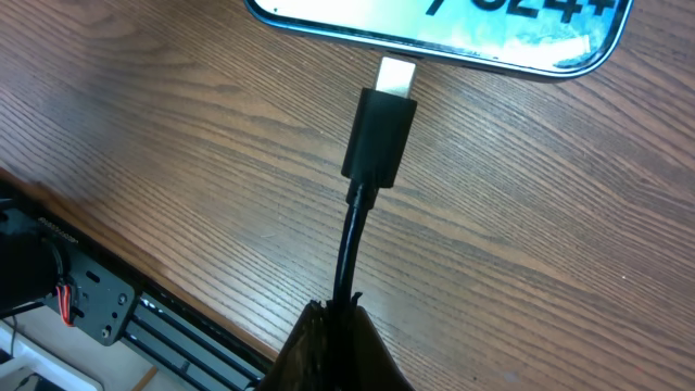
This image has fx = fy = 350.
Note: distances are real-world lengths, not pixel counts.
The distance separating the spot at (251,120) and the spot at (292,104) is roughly four centimetres.
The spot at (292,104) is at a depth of thirty centimetres.
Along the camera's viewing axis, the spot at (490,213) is twenty-eight centimetres out.
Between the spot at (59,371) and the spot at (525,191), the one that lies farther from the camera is the spot at (59,371).
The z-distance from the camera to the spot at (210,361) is thirty-two centimetres.
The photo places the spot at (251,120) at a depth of thirty-one centimetres.
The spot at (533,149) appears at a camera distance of twenty-seven centimetres.
